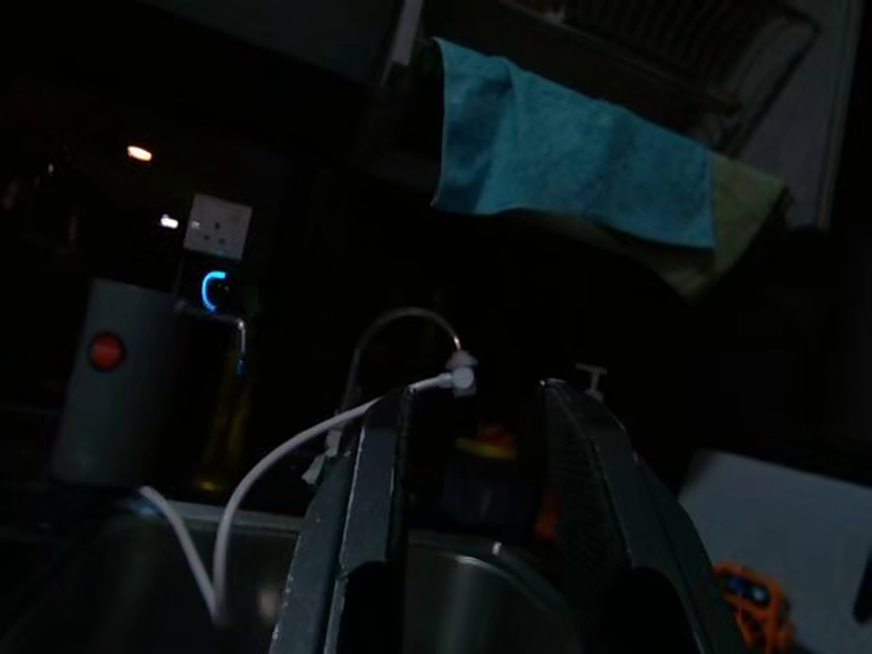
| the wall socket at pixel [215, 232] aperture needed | 3.0 in |
